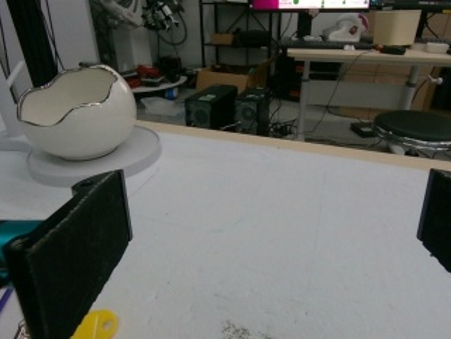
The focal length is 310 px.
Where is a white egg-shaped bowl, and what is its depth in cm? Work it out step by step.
Position in the image: (75, 112)
Endpoints: (30, 140), (130, 90)
Size in pixels = √((130 - 30)² + (140 - 90)²) = 112 px
Real size ≈ 12.5 cm
Distance = focal length × real size / size in pixels = 310 × 12.5 / 112 = 34.6 cm
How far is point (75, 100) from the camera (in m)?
0.419
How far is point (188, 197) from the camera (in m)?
0.335
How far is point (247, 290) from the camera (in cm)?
22.7
